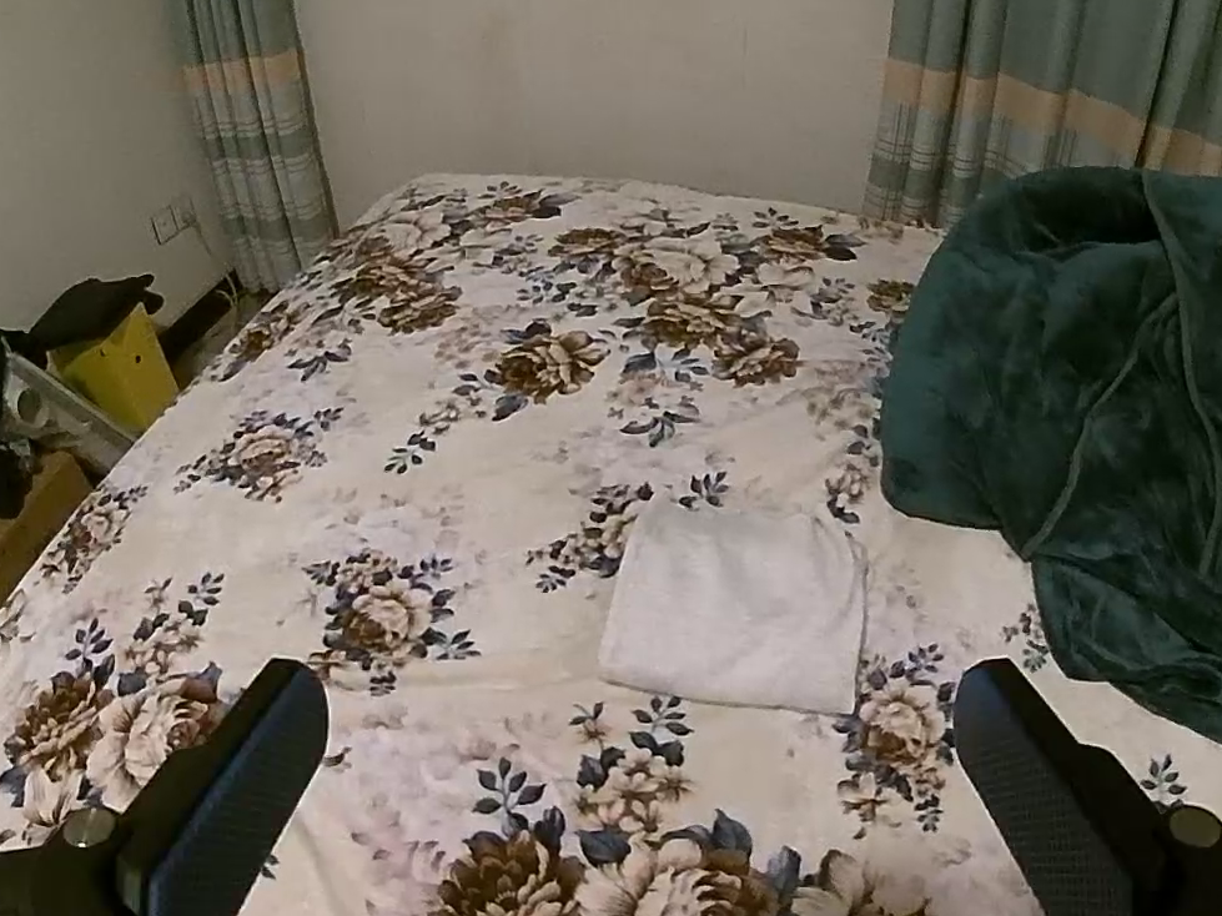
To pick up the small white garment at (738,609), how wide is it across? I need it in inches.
10.8
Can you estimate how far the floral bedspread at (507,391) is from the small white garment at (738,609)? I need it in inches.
18.0
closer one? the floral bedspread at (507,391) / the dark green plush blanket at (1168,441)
dark green plush blanket
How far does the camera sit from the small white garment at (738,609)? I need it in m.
0.798
